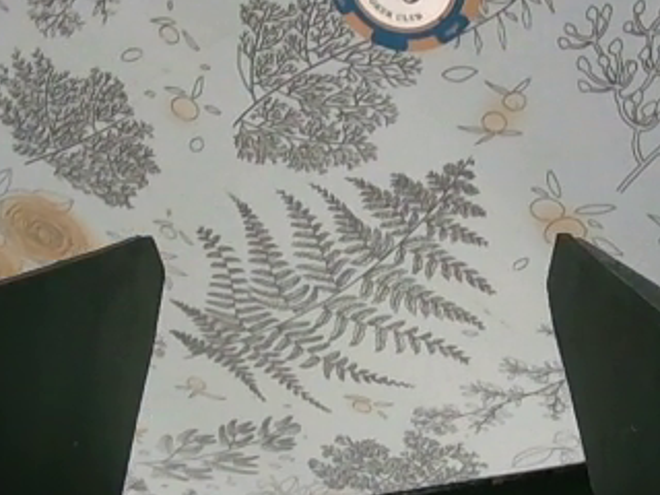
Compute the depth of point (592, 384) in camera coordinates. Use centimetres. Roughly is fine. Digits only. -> 12
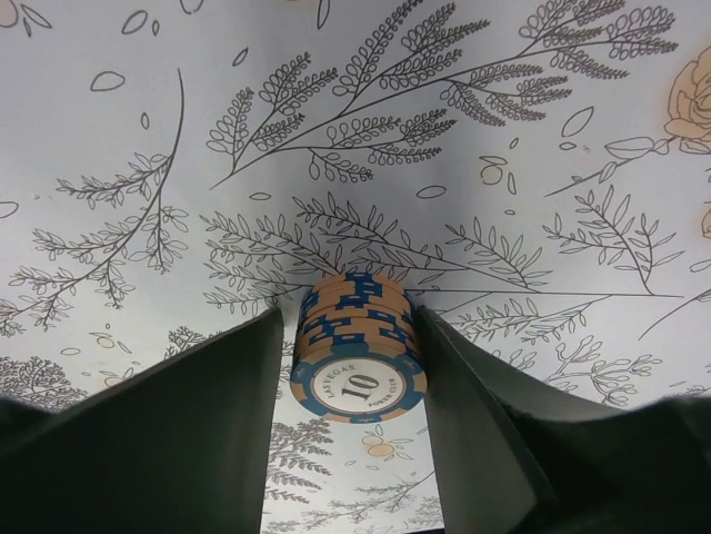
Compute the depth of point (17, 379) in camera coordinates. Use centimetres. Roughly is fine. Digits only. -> 18
